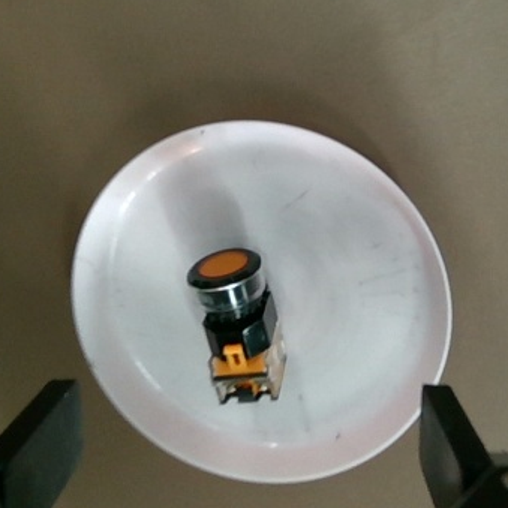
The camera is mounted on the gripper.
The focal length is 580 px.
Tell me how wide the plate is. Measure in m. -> 0.186 m
